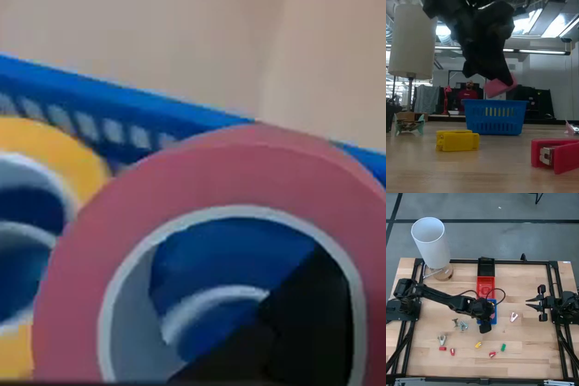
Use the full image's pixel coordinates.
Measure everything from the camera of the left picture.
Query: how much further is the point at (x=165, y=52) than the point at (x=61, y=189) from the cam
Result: 63 millimetres
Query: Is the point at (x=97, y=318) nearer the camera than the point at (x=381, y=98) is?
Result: yep
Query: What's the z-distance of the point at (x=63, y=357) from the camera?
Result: 100 millimetres
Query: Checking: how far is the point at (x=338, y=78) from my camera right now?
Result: 207 millimetres
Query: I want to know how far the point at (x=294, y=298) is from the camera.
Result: 78 millimetres
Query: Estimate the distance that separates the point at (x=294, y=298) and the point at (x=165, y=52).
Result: 148 millimetres
